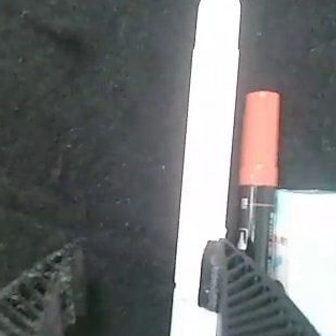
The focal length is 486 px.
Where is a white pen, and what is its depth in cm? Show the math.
Position in the image: (207, 140)
Edges: (178, 223), (225, 227)
Span in pixels = √((225 − 178)² + (227 − 223)²) = 47 px
Real span ≈ 1.3 cm
Depth = focal length × real span ÷ span in pixels = 486 × 1.3 ÷ 47 = 13.4 cm
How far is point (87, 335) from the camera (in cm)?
13.8
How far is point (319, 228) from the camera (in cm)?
13.2
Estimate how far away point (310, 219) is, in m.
0.132
